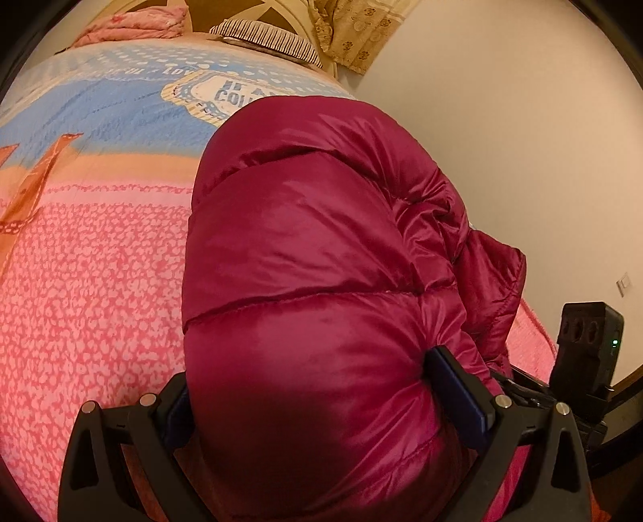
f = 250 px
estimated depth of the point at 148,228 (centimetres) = 11.8
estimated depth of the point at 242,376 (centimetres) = 6.4
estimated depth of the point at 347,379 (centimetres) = 7.0
